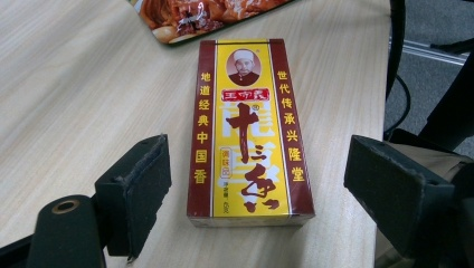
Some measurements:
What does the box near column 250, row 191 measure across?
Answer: 5.8 cm
